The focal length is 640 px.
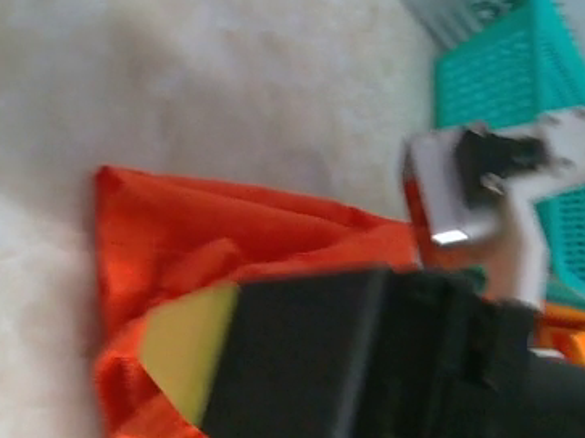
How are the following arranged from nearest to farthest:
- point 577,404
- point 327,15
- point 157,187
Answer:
1. point 577,404
2. point 157,187
3. point 327,15

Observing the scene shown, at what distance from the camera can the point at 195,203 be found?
273 mm

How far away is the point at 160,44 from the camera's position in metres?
0.31

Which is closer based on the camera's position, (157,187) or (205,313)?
(205,313)

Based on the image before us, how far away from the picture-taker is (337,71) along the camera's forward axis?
0.46m

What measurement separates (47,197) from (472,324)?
167 mm

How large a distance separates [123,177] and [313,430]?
0.15 m

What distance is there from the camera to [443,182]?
20.0cm

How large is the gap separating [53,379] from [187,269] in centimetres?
6.6

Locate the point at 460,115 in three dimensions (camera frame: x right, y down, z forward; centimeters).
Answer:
(14.6, -9.1, 57.0)

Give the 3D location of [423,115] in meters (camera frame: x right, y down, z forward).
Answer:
(0.116, -0.092, 0.577)

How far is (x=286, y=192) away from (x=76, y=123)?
126 millimetres

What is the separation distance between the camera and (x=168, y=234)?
0.26 metres

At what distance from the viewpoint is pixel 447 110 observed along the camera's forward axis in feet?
1.92

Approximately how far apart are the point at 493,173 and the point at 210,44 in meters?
0.19

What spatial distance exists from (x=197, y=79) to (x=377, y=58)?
22.7cm

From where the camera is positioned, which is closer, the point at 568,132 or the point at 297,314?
the point at 297,314

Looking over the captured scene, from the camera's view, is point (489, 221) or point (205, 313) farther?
point (489, 221)

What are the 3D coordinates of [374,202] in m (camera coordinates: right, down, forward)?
(0.060, -0.012, 0.473)

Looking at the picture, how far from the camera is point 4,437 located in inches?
8.34

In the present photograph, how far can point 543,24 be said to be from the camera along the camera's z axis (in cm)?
54.2

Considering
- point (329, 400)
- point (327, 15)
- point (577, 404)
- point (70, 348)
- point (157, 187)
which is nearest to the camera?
point (329, 400)

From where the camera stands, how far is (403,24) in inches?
22.41
